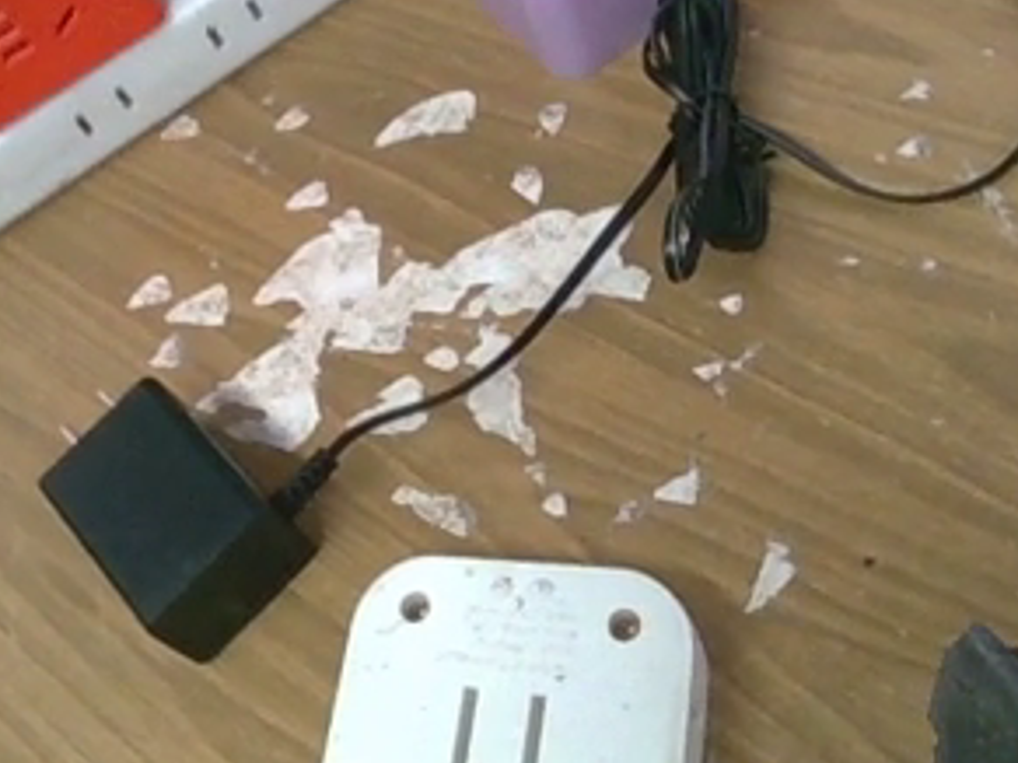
1. Suppose the white plug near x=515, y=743 and the black adapter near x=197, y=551 trade spots. Would the white plug then be the one farther left in the image?
yes
2. Shifting the white plug which way, left or right in the camera view, would widen the horizontal gap between it and the black adapter?
right
3. Measuring distance in pixels from the image's bottom edge, which of the white plug or the black adapter is closer?
the white plug
